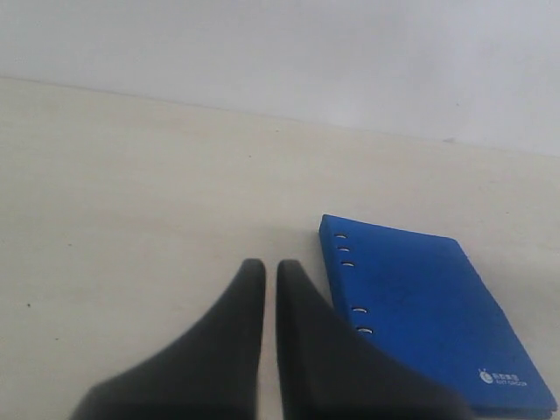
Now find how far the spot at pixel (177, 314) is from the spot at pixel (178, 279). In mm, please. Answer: 38 mm
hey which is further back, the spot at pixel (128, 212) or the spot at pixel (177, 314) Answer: The spot at pixel (128, 212)
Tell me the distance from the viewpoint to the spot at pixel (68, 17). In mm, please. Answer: 592 mm
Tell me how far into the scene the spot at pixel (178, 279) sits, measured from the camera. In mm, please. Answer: 370 mm
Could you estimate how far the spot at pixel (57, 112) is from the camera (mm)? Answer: 587 mm
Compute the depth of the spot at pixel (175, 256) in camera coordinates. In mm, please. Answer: 393 mm
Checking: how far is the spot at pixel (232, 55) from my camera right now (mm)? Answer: 625 mm
